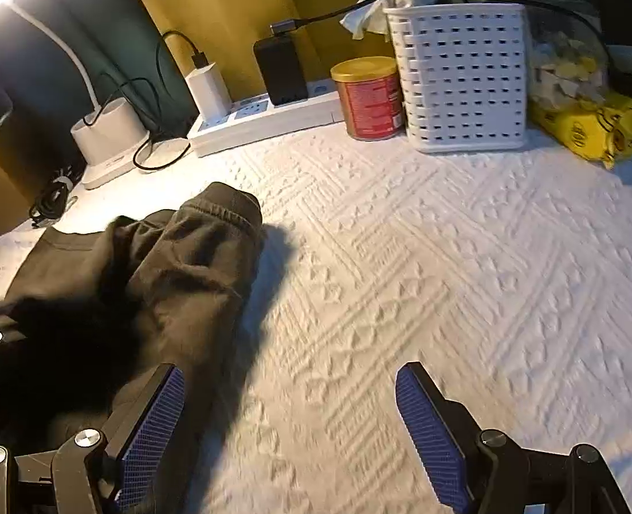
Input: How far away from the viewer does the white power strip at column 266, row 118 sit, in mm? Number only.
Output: 316
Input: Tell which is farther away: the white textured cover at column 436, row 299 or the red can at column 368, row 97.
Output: red can
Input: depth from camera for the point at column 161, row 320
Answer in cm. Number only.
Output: 17.0
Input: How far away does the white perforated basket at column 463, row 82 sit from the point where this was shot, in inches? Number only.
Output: 8.1
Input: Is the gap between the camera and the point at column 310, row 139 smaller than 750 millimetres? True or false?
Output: True
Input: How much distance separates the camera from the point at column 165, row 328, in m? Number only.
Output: 0.166
